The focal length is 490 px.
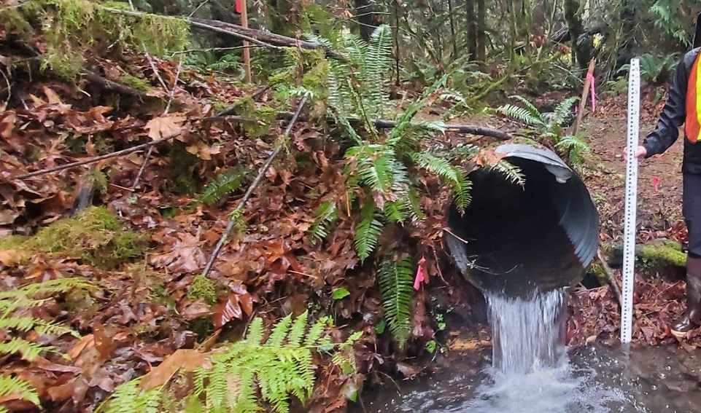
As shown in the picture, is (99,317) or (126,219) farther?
(126,219)

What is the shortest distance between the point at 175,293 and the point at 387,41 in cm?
298

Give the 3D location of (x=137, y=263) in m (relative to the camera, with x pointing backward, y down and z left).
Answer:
(-3.32, 0.39, 1.45)

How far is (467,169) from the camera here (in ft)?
13.3

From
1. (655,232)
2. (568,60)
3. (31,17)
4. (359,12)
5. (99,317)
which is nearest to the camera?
(99,317)

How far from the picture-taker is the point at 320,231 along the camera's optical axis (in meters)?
3.87

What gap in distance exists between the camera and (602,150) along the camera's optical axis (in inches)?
300

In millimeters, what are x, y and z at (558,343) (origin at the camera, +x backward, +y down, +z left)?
(-4441, 1245, -1888)

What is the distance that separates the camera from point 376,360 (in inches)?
158

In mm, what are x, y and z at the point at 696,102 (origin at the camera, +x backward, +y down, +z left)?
(-3744, -799, -2647)

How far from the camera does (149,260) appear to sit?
3326mm

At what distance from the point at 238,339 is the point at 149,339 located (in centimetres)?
54

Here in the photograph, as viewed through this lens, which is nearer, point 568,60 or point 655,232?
point 655,232

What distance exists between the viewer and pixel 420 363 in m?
4.29

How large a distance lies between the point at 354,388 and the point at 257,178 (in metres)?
1.77

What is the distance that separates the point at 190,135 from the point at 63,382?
242 centimetres

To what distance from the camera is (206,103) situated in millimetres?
4711

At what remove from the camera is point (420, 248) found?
4113mm

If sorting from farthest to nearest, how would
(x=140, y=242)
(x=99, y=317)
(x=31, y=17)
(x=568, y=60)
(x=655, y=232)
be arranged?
(x=568, y=60)
(x=655, y=232)
(x=31, y=17)
(x=140, y=242)
(x=99, y=317)

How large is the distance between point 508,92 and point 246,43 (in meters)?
6.05

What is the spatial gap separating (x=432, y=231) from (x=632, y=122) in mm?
1964

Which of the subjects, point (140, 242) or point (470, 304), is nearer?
point (140, 242)

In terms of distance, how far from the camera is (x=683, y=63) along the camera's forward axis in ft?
12.9
